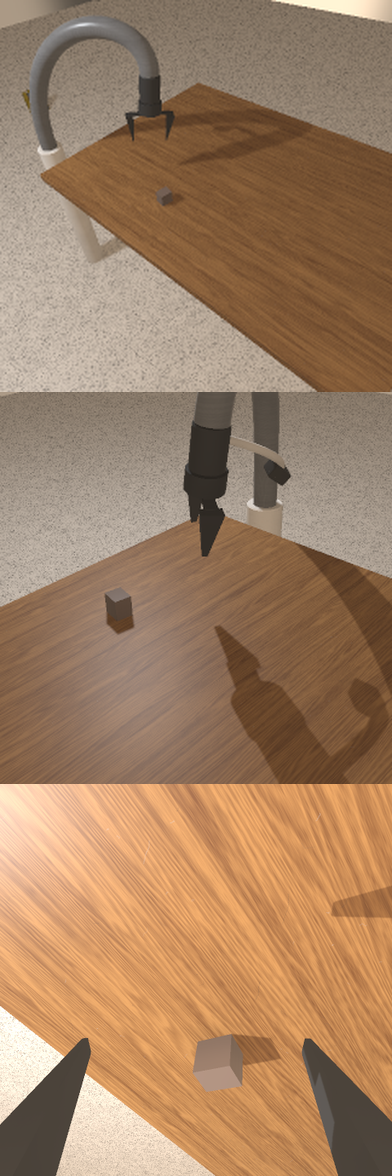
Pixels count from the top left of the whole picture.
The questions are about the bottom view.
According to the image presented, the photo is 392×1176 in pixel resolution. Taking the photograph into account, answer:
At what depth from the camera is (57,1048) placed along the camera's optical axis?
1.319 ft

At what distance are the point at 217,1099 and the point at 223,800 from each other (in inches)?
13.46

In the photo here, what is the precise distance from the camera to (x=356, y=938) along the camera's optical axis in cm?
26.3

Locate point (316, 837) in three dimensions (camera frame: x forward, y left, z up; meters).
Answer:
(0.222, -0.081, 0.096)

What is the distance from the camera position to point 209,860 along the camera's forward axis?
9.47 inches

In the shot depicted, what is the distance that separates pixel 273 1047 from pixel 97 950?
0.21 meters

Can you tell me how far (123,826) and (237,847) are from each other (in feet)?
0.27

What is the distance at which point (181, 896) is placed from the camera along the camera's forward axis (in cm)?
26.0

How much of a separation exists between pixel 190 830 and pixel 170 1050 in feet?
0.78

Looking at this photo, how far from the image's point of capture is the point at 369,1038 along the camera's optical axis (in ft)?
1.07

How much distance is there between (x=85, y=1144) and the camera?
2.18 meters

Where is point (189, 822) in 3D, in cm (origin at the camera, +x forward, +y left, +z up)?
(22.6, 0.4, 10.9)

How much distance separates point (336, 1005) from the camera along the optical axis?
306 mm

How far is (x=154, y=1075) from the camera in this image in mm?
409

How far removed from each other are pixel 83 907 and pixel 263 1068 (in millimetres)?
256

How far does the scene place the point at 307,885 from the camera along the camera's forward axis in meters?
0.24

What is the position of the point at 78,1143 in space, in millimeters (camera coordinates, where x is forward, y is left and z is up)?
(2184, 797, -1099)

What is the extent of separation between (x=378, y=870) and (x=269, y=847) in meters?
0.08
